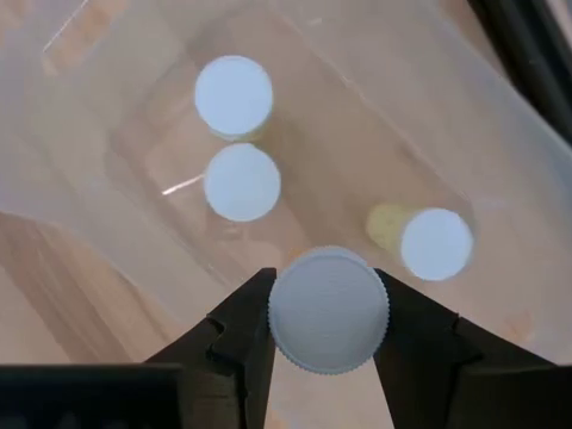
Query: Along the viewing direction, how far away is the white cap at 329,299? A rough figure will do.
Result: approx. 8 cm
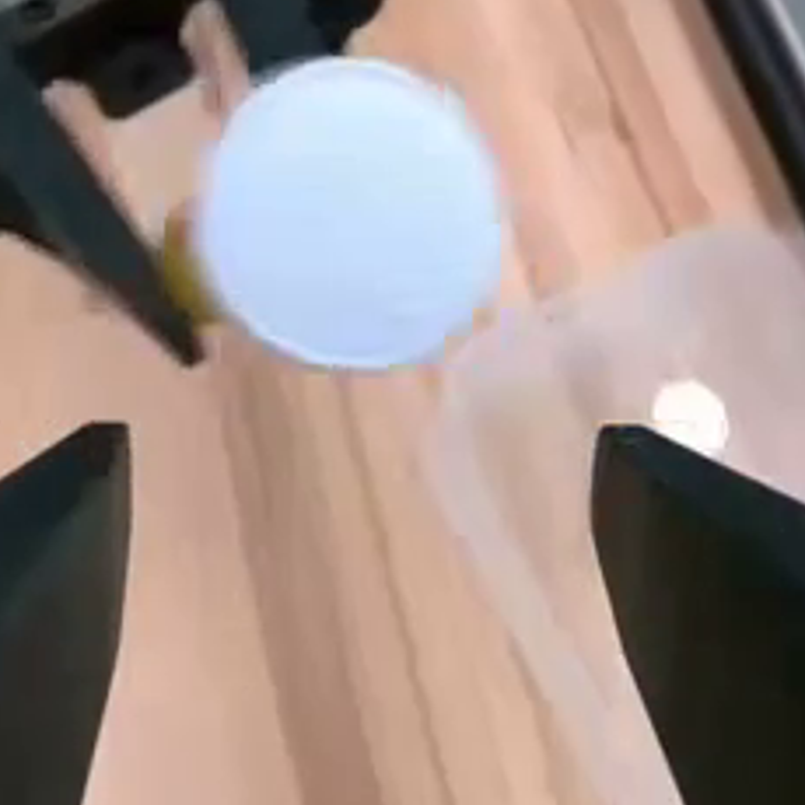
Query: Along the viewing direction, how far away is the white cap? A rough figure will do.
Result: approx. 9 cm
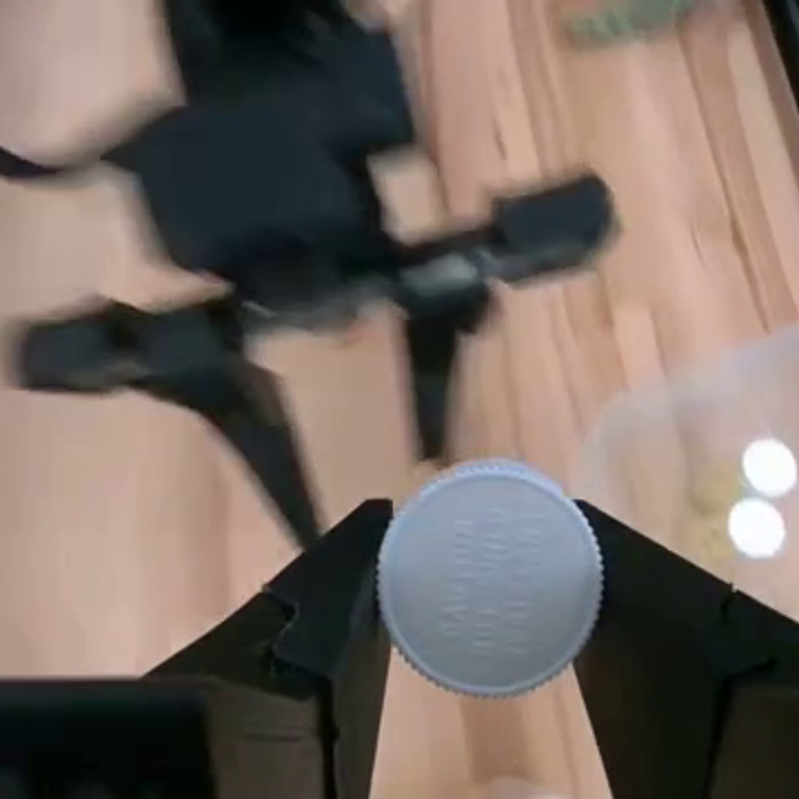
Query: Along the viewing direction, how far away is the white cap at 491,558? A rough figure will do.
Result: approx. 8 cm
